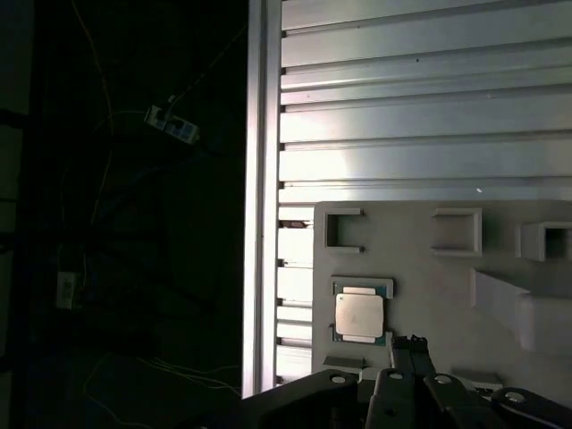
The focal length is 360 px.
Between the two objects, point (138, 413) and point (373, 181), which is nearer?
point (373, 181)

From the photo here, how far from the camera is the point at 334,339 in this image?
0.325m

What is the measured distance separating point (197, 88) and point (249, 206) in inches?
39.83

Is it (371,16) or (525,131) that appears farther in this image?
(371,16)

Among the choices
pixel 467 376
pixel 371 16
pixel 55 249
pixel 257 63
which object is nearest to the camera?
pixel 467 376

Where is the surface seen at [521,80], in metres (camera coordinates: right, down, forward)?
(0.205, -0.121, 0.302)

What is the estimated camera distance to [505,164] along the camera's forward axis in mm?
306

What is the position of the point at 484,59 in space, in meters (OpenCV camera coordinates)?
(0.177, -0.143, 0.310)

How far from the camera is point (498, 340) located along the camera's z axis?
294mm

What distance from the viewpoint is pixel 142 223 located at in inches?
50.28

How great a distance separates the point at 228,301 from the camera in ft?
3.890

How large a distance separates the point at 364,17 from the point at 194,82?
102.2cm

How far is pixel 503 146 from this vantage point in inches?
12.05

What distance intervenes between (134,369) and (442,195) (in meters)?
1.300

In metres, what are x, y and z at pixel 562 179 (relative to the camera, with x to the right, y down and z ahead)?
(0.231, -0.035, 0.291)

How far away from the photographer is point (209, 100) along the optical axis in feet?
3.989

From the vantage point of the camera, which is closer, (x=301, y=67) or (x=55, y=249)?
(x=301, y=67)

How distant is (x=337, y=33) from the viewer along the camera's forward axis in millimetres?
343

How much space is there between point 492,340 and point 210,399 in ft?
3.666

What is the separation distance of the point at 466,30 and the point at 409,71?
58mm

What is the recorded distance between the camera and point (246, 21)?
118.8cm

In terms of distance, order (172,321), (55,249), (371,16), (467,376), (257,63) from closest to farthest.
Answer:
1. (467,376)
2. (371,16)
3. (257,63)
4. (172,321)
5. (55,249)

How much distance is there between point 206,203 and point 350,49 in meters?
0.942
